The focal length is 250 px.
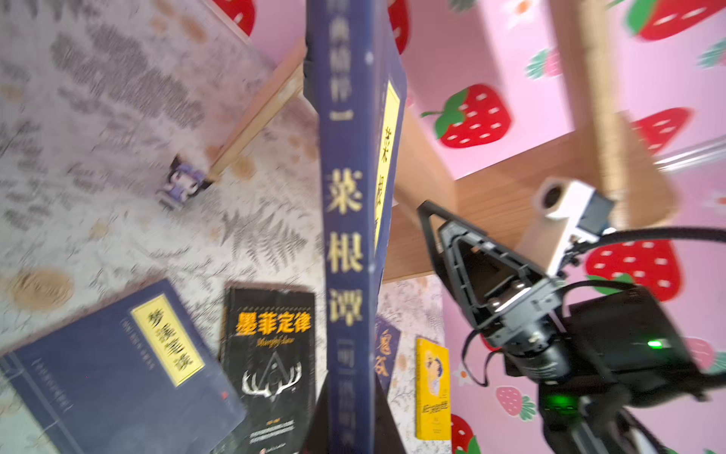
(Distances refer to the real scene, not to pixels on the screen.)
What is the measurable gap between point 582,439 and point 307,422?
32.3 cm

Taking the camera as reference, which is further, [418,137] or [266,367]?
[418,137]

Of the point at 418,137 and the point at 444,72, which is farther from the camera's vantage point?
the point at 444,72

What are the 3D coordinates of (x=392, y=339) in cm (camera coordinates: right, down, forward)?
(8.9, 20.6, 55.6)

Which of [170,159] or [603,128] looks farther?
[170,159]

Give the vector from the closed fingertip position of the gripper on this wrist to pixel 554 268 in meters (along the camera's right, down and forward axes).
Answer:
(0.166, -0.028, 0.112)

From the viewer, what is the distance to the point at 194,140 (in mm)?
372

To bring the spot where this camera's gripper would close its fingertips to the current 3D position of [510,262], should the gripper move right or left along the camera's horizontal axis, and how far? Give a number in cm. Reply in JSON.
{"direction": "right", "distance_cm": 12.4}

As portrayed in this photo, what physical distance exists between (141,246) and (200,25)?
1.199 ft

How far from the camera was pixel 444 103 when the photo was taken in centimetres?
59.7

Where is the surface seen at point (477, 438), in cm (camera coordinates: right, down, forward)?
(35.3, 52.5, 71.3)

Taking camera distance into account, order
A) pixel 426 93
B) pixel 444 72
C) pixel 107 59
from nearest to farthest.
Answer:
pixel 107 59, pixel 444 72, pixel 426 93

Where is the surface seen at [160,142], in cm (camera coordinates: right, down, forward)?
(-25.7, -12.1, 33.9)

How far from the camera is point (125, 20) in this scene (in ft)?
1.124

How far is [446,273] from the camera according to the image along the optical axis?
10.65 inches

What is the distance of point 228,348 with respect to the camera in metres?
0.329

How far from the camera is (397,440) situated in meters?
0.063

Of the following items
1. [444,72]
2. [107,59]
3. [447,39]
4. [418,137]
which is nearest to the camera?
[107,59]

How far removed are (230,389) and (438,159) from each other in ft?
1.621

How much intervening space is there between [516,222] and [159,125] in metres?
0.564

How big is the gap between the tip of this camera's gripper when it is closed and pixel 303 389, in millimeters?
341

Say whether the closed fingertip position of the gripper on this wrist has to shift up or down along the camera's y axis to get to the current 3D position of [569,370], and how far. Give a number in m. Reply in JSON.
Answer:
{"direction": "down", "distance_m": 0.067}

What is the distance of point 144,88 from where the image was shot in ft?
1.114

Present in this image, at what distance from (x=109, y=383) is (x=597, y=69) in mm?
519

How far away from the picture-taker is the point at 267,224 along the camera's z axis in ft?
1.411

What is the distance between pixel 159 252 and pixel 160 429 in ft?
0.590

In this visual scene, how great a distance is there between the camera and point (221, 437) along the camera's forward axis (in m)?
0.292
